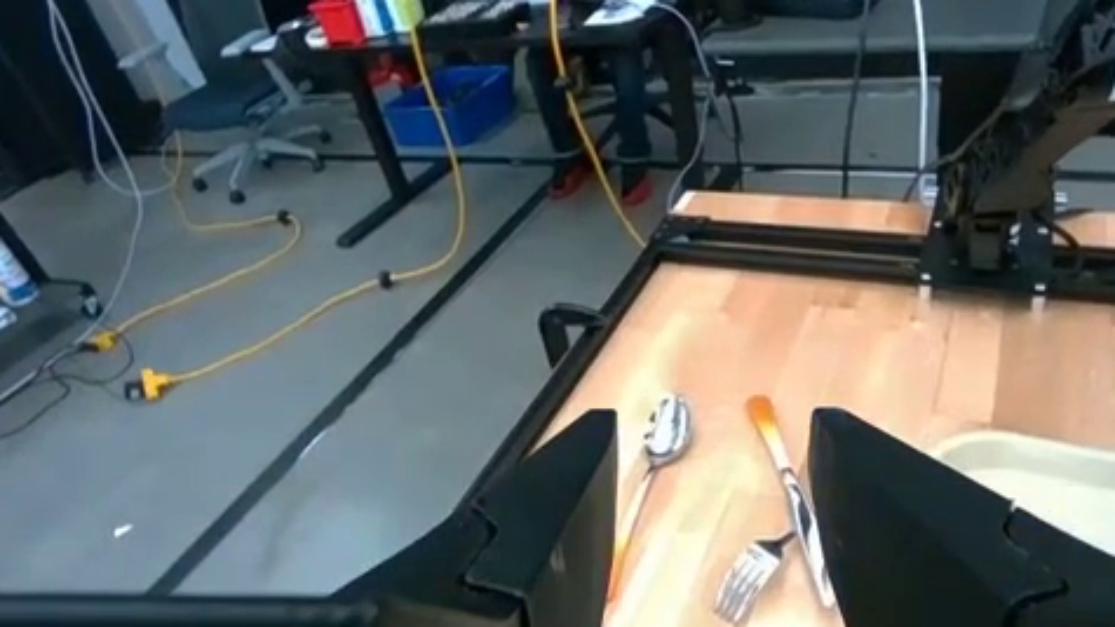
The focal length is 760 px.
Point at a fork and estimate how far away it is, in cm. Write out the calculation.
Location: (759, 560)
Edges: (722, 615), (775, 537)
Size in the image = sqrt((775 - 722)^2 + (615 - 537)^2) = 94 px
True size: about 6.8 cm
Depth = focal length * true size / size in the image = 760 * 6.8 / 94 = 55.0 cm
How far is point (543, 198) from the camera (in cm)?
307.9
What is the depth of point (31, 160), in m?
4.095
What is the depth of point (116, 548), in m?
1.919
